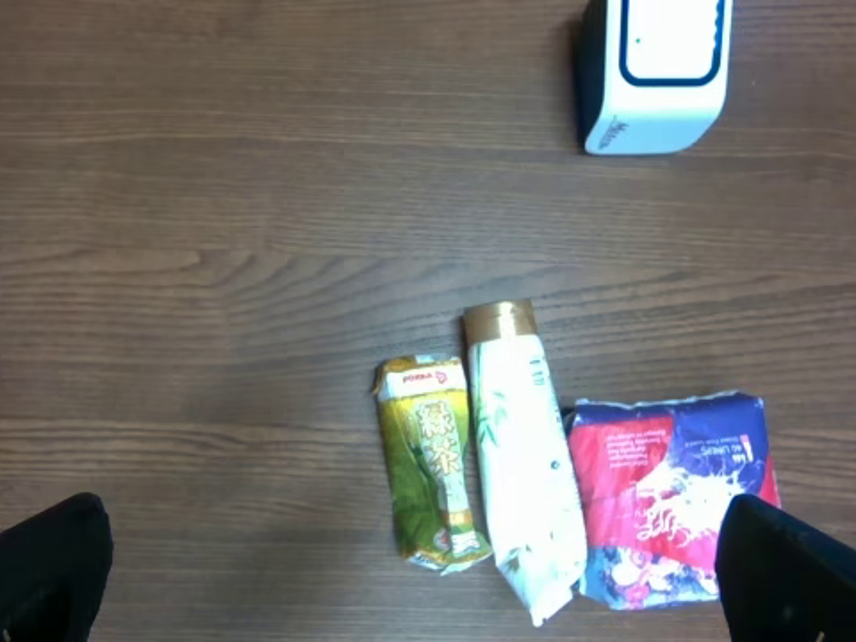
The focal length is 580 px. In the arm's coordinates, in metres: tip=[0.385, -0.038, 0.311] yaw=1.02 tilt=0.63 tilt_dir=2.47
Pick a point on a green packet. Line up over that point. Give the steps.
Green packet: at (423, 389)
Going straight down, the gripper lands at: (360, 446)
Offset right in the image ≈ 0.039 m
Offset up in the image ≈ 0.038 m
Image right, in the arm's axes = (cos(yaw), sin(yaw)) = (cos(1.02), sin(1.02)) = (0.523, 0.852)
Image up, in the arm's axes = (-sin(yaw), cos(yaw)) = (-0.852, 0.523)
Move = offset right · image right + offset up · image up = 0.039 · (0.523, 0.852) + 0.038 · (-0.852, 0.523) = (-0.012, 0.053) m
Target = tip + move = (0.385, -0.038) + (-0.012, 0.053) = (0.373, 0.015) m
Length of the move = √((-0.012)² + 0.053²) = 0.054 m
Lined up before moving (within 0.02 m)? 0.054 ≥ 0.02, so no
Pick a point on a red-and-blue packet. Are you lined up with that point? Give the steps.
Red-and-blue packet: at (669, 455)
Going straight down, the gripper lands at: (360, 446)
Offset right in the image ≈ 0.191 m
Offset up in the image ≈ -0.001 m
Image right, in the arm's axes = (cos(yaw), sin(yaw)) = (cos(1.02), sin(1.02)) = (0.523, 0.852)
Image up, in the arm's axes = (-sin(yaw), cos(yaw)) = (-0.852, 0.523)
Move = offset right · image right + offset up · image up = 0.191 · (0.523, 0.852) + (-0.001) · (-0.852, 0.523) = (0.101, 0.162) m
Target = tip + move = (0.385, -0.038) + (0.101, 0.162) = (0.486, 0.124) m
Length of the move = √(0.101² + 0.162²) = 0.191 m
Lined up (within 0.02 m)? 0.191 ≥ 0.02, so no
